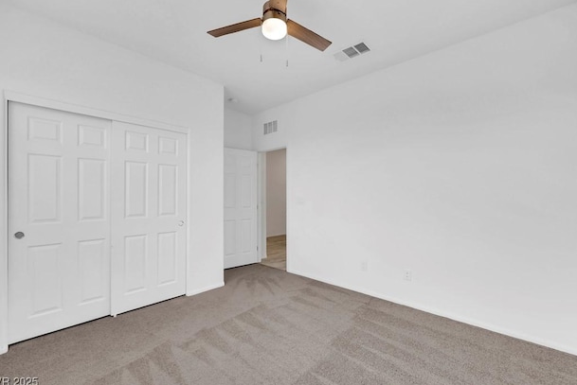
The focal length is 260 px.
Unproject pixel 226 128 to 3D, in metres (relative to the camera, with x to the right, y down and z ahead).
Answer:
(-1.12, -1.17, 4.80)

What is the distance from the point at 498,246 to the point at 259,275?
10.3 ft

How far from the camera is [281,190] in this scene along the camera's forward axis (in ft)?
27.6

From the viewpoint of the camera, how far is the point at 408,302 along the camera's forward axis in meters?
3.12

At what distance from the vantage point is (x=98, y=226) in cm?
276

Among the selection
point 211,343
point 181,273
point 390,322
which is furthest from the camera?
point 181,273

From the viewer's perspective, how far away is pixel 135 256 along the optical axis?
3.03 meters

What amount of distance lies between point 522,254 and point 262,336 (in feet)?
8.22

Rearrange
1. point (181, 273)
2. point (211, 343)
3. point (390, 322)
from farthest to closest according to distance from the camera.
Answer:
point (181, 273) → point (390, 322) → point (211, 343)

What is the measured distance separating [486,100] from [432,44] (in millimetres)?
820

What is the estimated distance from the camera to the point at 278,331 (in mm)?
2540

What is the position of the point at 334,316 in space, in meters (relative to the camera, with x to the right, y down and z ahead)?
(0.50, 1.35, 2.87)

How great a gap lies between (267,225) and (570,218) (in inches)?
256

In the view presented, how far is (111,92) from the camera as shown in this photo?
2819 millimetres

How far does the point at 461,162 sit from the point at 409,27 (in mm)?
1446

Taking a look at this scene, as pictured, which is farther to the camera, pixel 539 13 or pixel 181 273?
pixel 181 273

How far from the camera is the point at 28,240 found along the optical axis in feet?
7.78

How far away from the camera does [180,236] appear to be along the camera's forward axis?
11.1ft

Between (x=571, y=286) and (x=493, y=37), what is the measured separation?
93.2 inches

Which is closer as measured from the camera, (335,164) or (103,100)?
(103,100)

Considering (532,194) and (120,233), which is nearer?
(532,194)

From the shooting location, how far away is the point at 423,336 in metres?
2.47

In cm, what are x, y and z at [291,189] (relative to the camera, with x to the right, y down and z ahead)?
(5, -5, 452)
